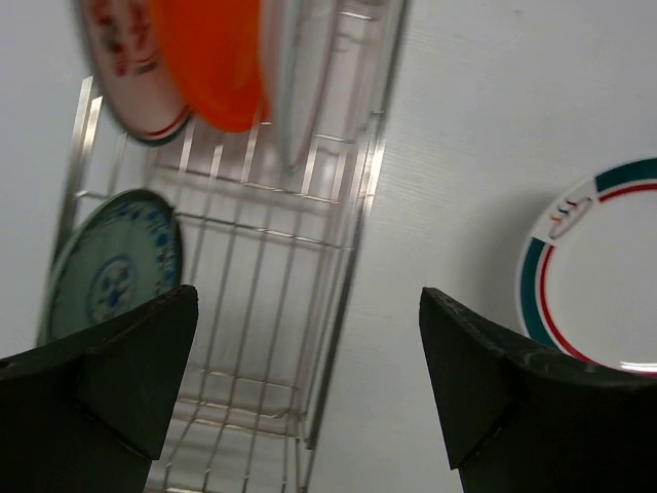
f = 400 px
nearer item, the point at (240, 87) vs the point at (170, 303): the point at (170, 303)
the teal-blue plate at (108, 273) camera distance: 27.9 cm
